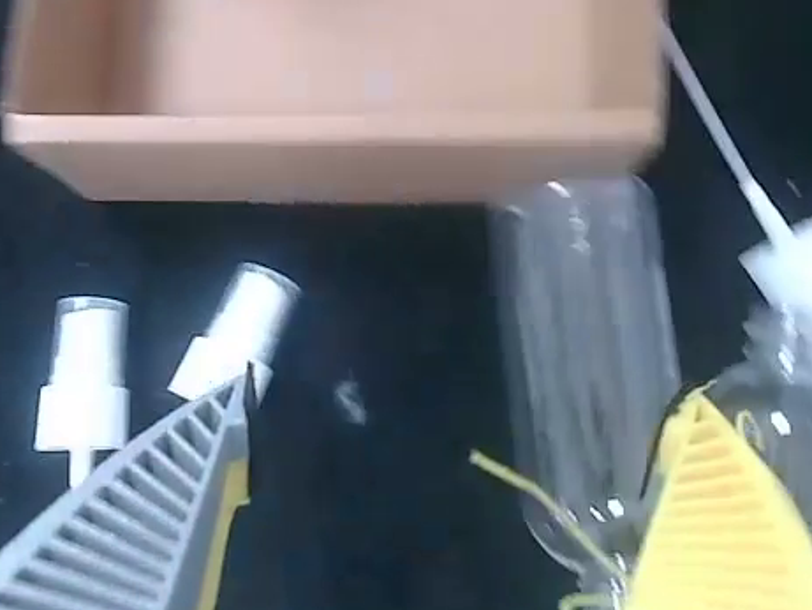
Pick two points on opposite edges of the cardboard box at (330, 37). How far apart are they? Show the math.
True size ≈ 16.3 cm
Edges: (11, 37), (656, 37)
Size in pixels = 656 - 11 = 645 px
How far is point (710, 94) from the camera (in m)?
0.248
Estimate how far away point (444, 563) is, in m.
0.222
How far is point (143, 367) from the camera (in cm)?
24.3
